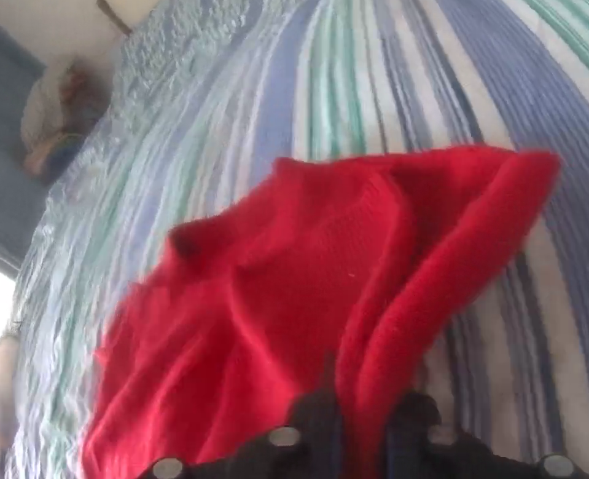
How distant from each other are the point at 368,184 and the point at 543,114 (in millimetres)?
104

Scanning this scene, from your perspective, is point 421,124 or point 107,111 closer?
point 421,124

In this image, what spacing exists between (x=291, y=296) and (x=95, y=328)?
0.310 meters

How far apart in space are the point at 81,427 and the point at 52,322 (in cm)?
29.3

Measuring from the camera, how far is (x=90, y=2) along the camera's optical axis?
58.72 inches

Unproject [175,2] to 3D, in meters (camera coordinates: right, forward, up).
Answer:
(-0.497, 1.208, 0.911)

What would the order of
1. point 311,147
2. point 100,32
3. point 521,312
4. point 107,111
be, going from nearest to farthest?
point 521,312 < point 311,147 < point 107,111 < point 100,32

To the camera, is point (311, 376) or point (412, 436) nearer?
point (412, 436)

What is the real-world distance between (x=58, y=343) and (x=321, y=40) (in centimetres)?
52.6

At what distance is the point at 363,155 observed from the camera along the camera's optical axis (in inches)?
8.48

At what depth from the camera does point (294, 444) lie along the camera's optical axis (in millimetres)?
74

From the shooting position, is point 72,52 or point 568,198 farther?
point 72,52

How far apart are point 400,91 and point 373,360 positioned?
193 mm

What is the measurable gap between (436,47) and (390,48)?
0.043m

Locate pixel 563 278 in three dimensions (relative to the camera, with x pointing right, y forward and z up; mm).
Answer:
(106, 122, -14)

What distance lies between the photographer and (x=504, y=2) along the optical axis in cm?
21.7

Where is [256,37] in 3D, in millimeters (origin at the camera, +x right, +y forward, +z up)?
(-76, 574, 340)

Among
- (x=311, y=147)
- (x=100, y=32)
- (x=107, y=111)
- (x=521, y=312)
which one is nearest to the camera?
(x=521, y=312)

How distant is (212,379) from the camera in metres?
0.209

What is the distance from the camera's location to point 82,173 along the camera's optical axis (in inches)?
40.23

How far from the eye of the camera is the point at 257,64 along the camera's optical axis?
447 millimetres

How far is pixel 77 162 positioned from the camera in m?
1.192

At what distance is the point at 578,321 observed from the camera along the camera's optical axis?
4.34 inches
